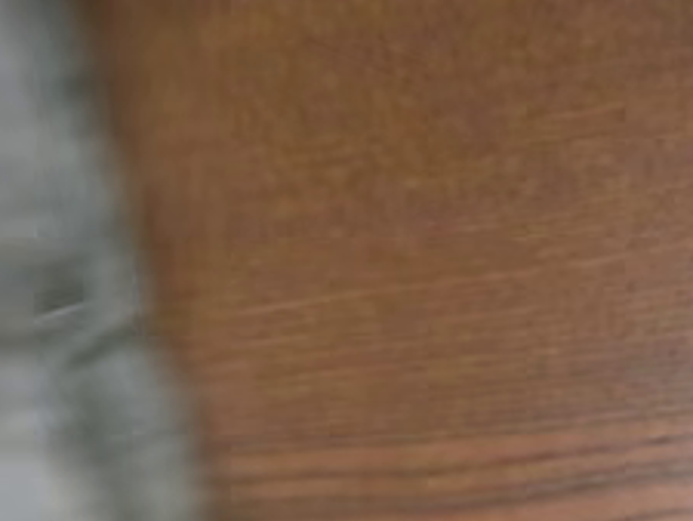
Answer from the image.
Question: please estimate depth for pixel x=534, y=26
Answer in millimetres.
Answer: 240 mm

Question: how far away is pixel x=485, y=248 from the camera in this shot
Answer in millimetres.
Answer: 250 mm

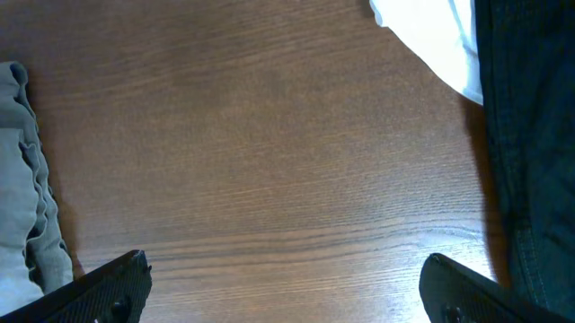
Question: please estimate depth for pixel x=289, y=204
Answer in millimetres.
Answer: 255 mm

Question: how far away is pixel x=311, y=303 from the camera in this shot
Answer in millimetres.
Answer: 260 mm

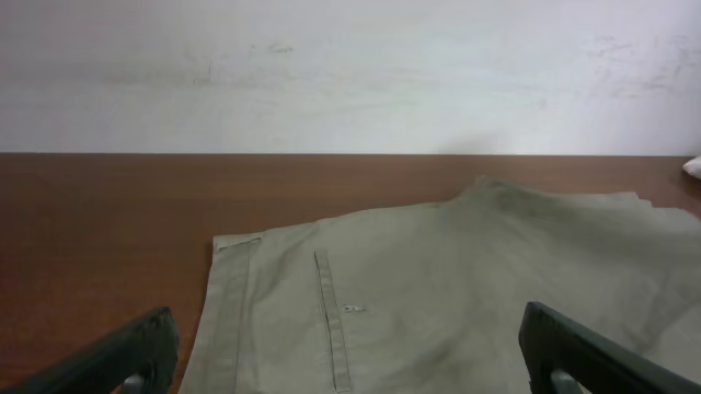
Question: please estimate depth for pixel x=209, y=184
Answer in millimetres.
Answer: 523 mm

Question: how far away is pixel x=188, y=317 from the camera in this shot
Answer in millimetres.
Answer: 314 mm

